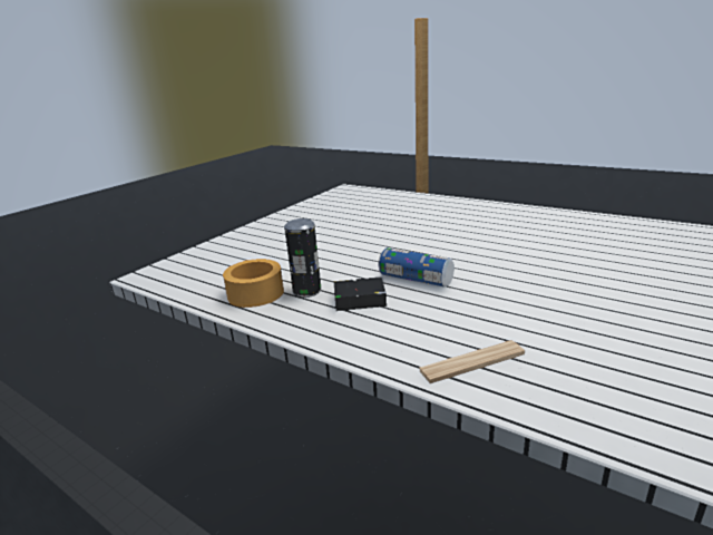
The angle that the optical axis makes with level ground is 24°.
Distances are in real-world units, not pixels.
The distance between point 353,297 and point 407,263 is 0.131 m.
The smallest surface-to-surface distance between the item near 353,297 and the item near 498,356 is 0.181 m.
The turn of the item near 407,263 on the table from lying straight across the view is 31°.
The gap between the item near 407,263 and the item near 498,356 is 0.184 m.
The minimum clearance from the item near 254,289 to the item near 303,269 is 0.017 m.
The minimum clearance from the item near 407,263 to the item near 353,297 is 0.036 m.
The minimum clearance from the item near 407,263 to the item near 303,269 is 0.111 m.
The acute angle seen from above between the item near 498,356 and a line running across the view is 21°.
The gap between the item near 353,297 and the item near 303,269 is 0.026 m.
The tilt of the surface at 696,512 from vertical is 0°.
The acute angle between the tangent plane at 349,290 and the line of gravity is 89°.
